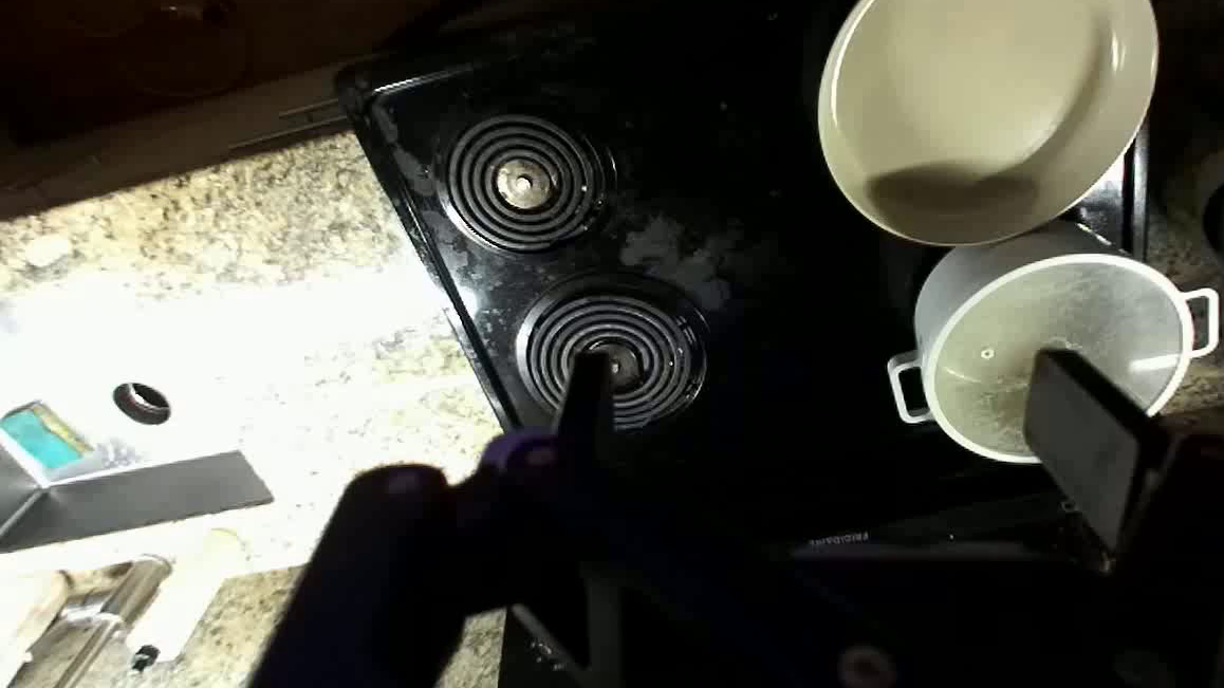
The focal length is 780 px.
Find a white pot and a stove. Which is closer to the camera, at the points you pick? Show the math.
White pot: pixel (1044, 290), depth ≈ 74.3 cm
Stove: pixel (636, 226), depth ≈ 82.8 cm
Compare the depths: 74.3 < 82.8
Closer to the camera: white pot
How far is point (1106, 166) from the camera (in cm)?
73.0
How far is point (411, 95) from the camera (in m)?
0.757
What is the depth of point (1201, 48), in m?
0.766
